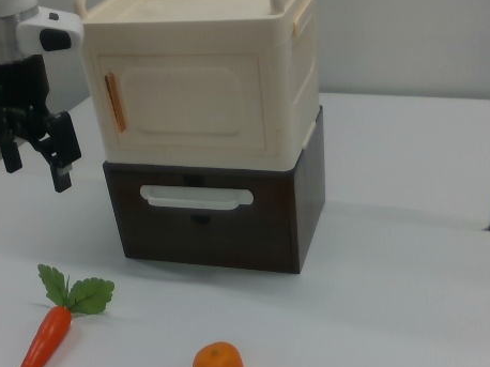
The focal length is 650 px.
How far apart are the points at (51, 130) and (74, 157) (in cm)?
4.5
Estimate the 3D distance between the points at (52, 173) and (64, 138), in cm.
5.6
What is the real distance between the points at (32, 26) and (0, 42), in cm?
3.8
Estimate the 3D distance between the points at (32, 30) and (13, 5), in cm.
3.1
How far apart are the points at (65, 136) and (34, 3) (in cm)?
14.7
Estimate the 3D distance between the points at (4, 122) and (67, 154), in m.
0.09
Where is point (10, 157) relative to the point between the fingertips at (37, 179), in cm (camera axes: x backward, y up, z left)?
-0.8, 2.8, 3.8
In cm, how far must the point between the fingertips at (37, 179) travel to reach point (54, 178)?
5.3
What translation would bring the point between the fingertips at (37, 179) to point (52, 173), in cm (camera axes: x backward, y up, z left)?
4.6, 0.3, -3.0
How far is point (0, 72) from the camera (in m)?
0.71
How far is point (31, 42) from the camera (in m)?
0.70
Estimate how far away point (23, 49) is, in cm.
69.8
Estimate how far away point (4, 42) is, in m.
0.69
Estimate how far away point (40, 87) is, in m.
0.74
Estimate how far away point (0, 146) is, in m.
0.82
